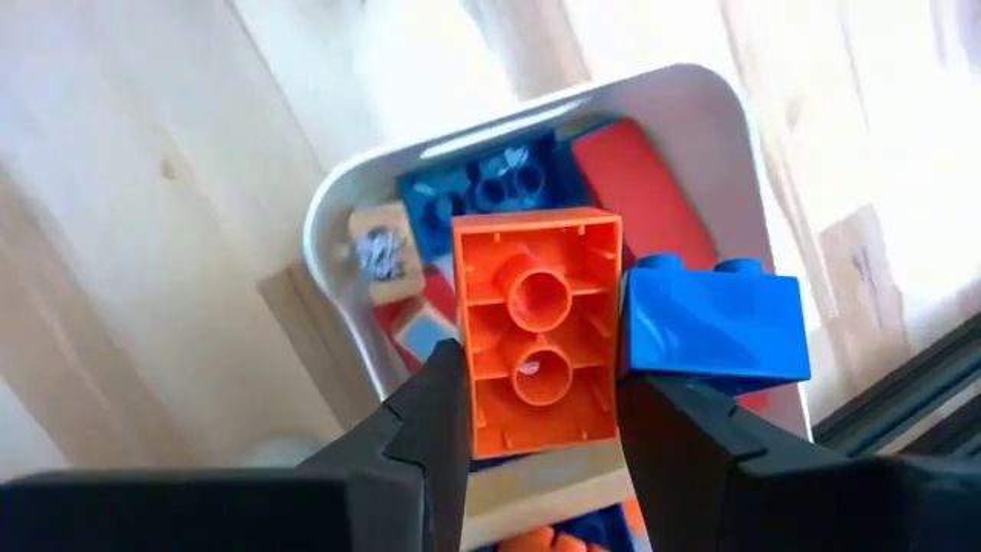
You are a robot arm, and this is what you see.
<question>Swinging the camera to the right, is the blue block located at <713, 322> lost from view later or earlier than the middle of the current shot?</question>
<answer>later</answer>
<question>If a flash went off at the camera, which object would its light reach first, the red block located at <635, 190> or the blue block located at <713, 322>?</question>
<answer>the blue block</answer>
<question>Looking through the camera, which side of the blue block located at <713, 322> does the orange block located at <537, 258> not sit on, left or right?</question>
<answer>right</answer>
